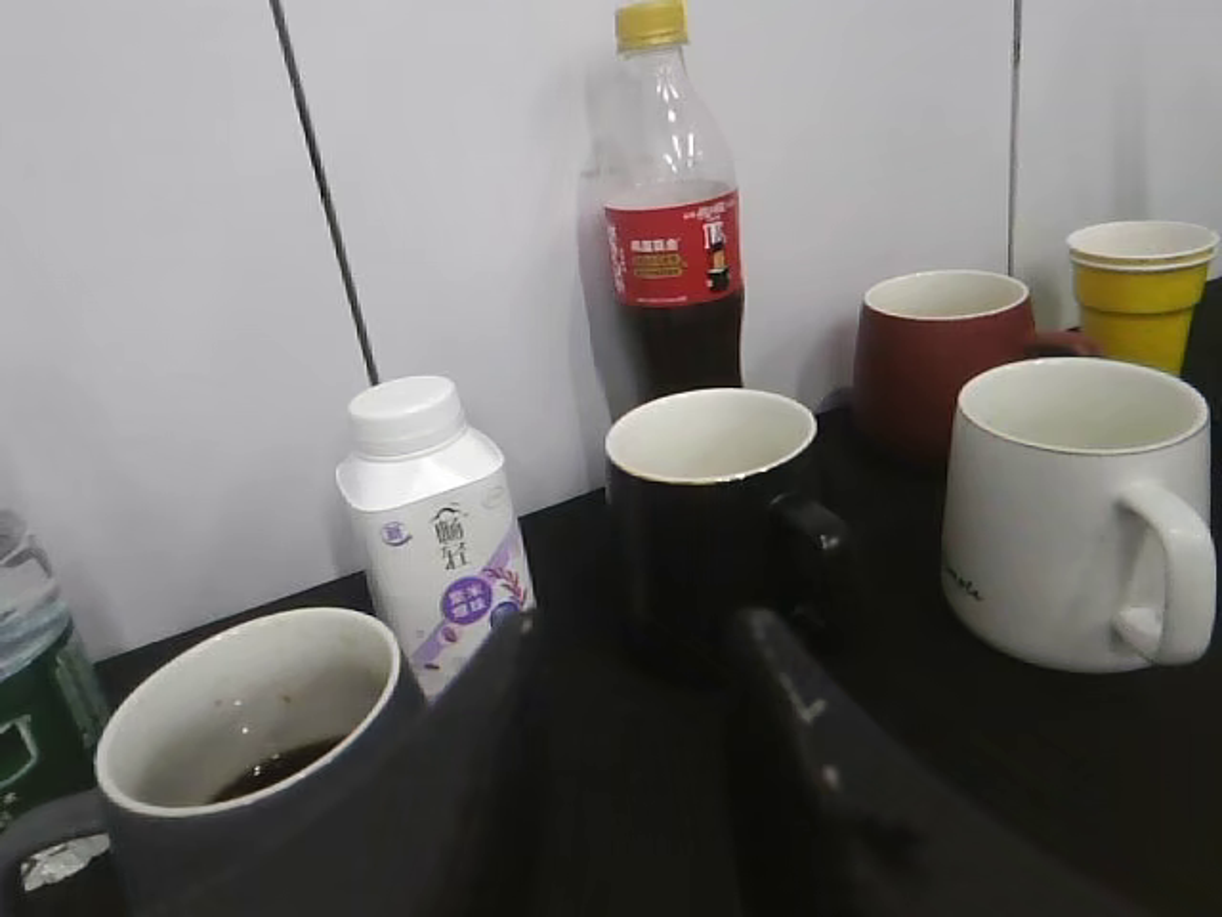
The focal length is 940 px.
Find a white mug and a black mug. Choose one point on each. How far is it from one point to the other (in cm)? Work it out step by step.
White mug: pixel (1079, 568), depth ≈ 31.6 cm
Black mug: pixel (722, 526), depth ≈ 32.8 cm
Difference across the image ≈ 11.8 cm
Depth difference = 32.8 - 31.6 = 1.2 cm
Total distance = sqrt(difference across the image^2 + depth difference^2) = sqrt(11.8^2 + 1.2^2) = 11.9 cm
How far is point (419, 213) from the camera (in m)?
0.433
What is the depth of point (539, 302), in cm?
47.0
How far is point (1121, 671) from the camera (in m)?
0.327
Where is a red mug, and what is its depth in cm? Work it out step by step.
Pixel: (936, 329)
Edge pixels: (853, 412), (1028, 290)
Apparent span = sqrt((1028 - 853)^2 + (412 - 290)^2) = 213 px
Actual span ≈ 10.4 cm
Distance = focal length * actual span / apparent span = 940 * 10.4 / 213 = 45.9 cm
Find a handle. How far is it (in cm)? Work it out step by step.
Pixel: (1173, 635)
Edge pixels: (1164, 664), (1169, 492)
Apparent span = sqrt((1169 - 1164)^2 + (664 - 492)^2) = 172 px
Actual span ≈ 5.3 cm
Distance = focal length * actual span / apparent span = 940 * 5.3 / 172 = 29.0 cm
